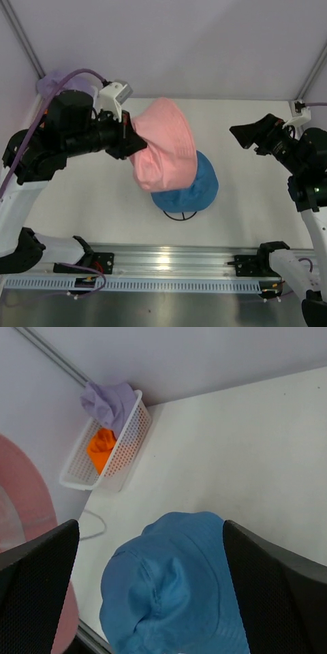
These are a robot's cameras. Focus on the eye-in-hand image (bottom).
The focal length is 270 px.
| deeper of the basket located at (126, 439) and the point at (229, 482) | the basket located at (126, 439) |
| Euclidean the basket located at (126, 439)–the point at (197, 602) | 23.2in |
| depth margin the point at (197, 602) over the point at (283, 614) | 8.3in |
